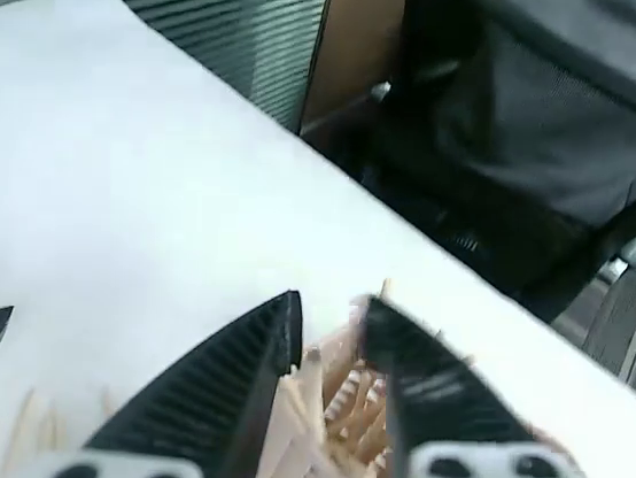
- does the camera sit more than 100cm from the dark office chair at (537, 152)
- no
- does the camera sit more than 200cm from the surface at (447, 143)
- no
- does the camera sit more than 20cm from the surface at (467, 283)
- yes
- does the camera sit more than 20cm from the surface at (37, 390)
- yes
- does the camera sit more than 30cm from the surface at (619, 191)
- yes
